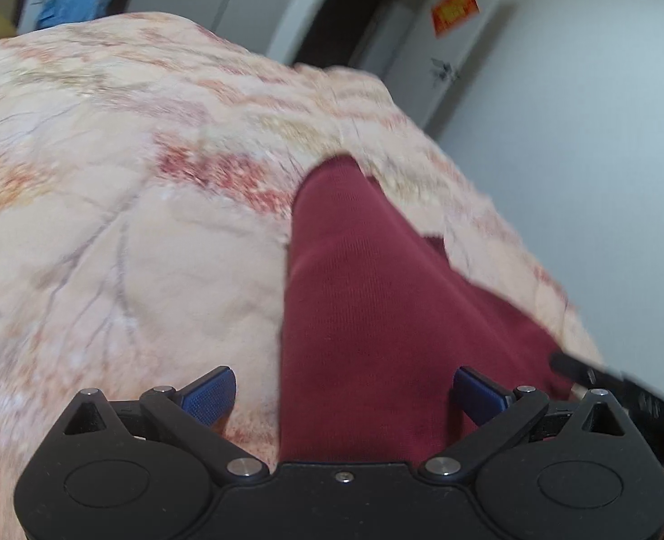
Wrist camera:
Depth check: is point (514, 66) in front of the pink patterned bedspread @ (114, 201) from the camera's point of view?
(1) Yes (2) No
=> (2) No
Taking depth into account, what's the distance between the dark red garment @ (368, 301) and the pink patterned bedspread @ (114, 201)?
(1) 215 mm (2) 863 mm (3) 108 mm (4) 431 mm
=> (1) 215 mm
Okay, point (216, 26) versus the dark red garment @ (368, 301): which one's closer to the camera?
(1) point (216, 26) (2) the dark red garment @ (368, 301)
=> (2) the dark red garment @ (368, 301)
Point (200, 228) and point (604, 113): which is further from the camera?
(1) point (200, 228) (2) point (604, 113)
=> (2) point (604, 113)
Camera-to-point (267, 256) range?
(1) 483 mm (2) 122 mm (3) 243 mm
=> (3) 243 mm
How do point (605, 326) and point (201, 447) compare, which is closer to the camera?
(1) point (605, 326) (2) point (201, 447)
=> (2) point (201, 447)
